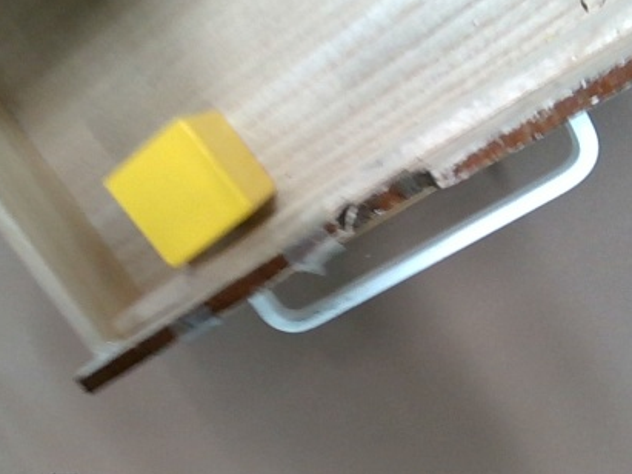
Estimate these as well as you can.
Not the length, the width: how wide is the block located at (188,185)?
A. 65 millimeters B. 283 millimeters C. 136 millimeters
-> A
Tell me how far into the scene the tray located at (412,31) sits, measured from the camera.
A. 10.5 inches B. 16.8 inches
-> A
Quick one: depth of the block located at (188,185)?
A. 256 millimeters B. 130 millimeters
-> A
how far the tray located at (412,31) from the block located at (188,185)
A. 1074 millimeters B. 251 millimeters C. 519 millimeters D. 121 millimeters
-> D
